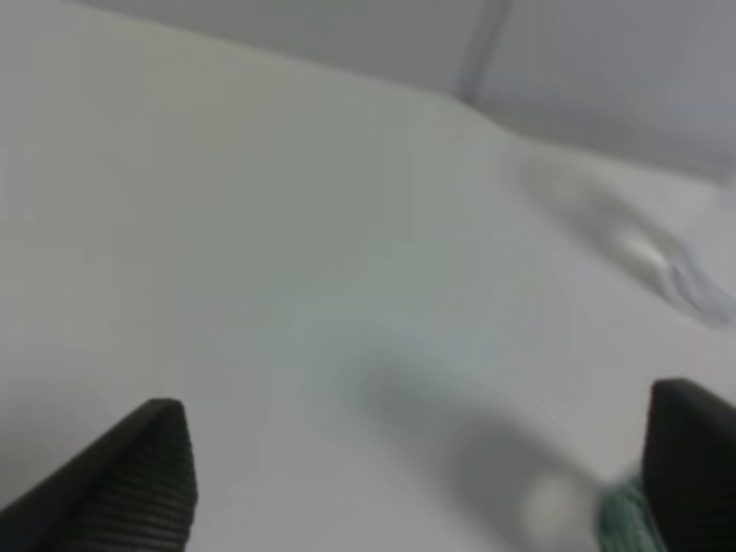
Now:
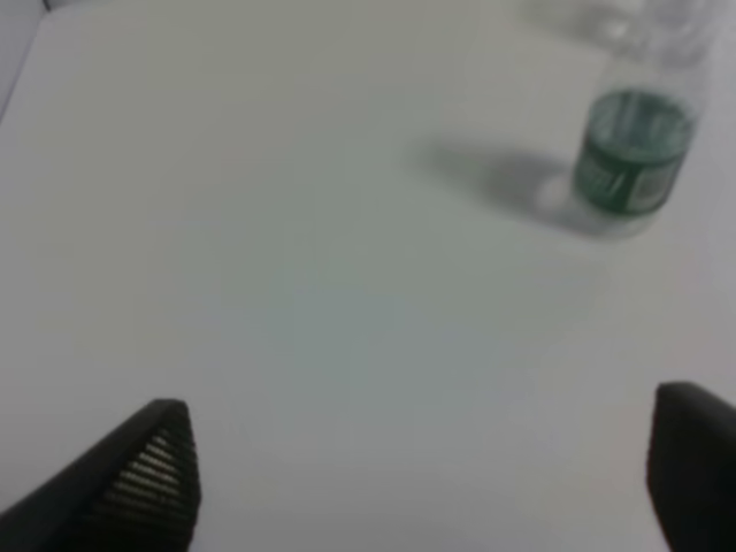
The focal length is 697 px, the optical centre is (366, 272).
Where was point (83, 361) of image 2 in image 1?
out of view
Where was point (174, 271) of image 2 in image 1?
out of view
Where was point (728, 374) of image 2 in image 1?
out of view
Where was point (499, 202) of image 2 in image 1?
[397, 427]
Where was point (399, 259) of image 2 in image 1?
[216, 532]
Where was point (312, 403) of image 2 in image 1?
out of view
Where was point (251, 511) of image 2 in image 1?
out of view
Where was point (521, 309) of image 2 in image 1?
out of view
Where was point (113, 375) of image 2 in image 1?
out of view
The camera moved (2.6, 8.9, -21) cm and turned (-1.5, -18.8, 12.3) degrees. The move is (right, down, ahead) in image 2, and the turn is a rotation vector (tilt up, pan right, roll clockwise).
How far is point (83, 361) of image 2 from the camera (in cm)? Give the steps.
Same point in image 1: out of view, so can't triangulate
Depth: about 40.7 cm
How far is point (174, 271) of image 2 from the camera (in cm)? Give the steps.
Same point in image 1: out of view, so can't triangulate
Depth: about 44.8 cm
